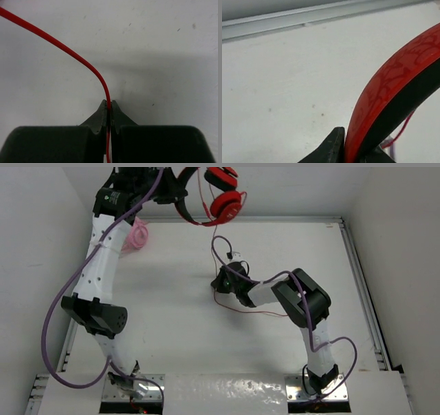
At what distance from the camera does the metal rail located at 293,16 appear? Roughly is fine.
About 26 in.

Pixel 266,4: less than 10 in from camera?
No.

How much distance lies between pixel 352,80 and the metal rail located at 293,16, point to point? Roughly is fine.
About 8 in.

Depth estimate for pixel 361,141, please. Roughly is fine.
About 4 in.

